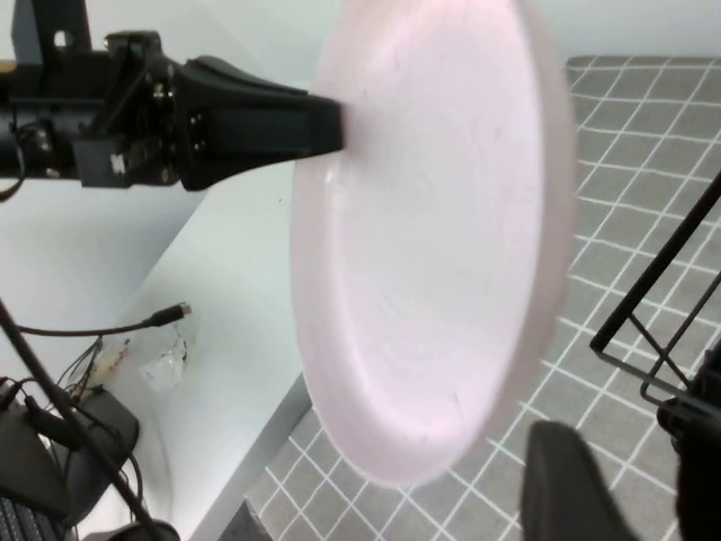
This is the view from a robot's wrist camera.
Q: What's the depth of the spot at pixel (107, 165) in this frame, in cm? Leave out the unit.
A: 29.0
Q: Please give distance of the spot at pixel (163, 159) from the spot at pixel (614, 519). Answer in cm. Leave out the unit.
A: 27.3
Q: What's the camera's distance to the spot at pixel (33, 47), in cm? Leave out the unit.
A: 31.5
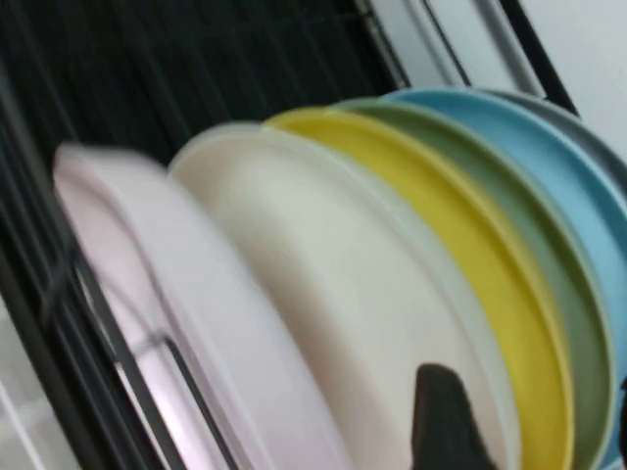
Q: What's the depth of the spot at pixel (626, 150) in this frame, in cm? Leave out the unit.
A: 34.4
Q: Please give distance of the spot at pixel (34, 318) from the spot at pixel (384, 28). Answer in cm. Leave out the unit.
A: 31.9
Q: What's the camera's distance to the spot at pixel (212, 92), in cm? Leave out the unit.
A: 39.5
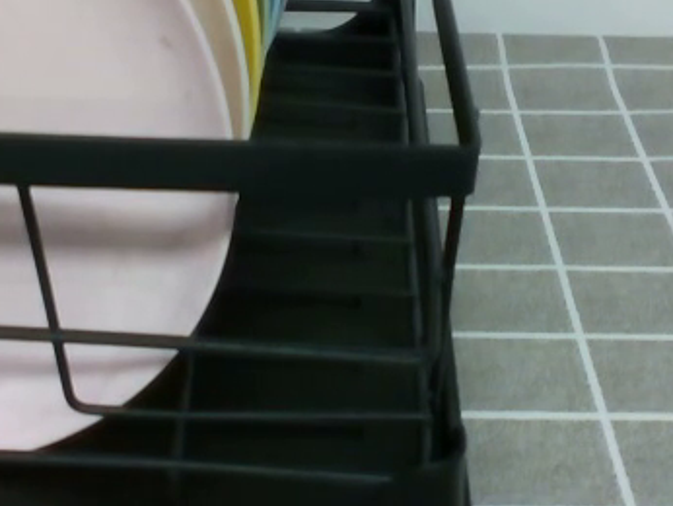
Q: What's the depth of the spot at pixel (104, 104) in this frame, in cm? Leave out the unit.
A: 30.3
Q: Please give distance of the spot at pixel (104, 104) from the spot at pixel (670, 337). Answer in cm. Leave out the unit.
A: 21.7
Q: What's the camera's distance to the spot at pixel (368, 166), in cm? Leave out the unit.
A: 25.0
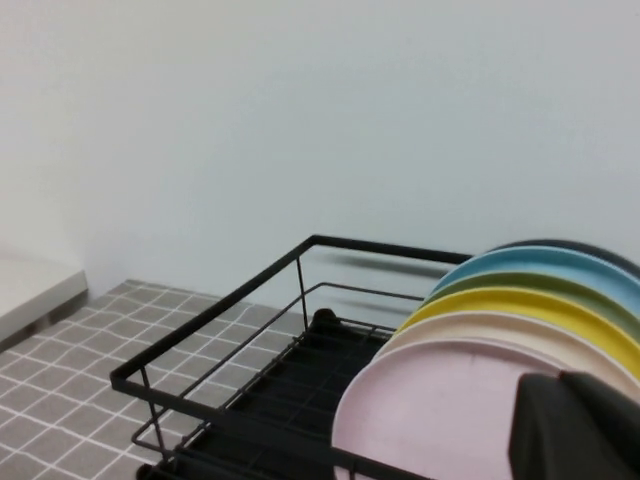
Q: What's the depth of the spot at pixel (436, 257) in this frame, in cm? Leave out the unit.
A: 59.9
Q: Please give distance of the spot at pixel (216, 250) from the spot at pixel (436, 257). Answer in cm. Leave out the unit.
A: 30.5
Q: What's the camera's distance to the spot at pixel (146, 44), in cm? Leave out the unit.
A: 68.0
